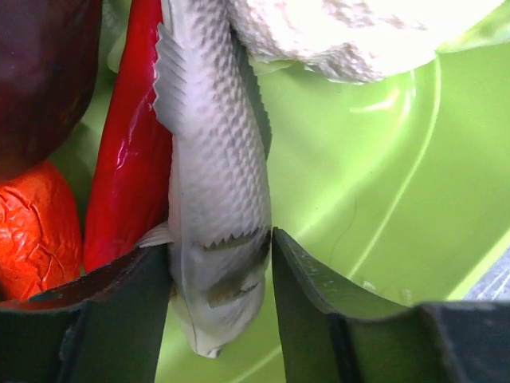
Taken left-right from the claw, the dark purple vegetable is located 5cm left.
From the end effector fingertips to the red chili it is 5cm.
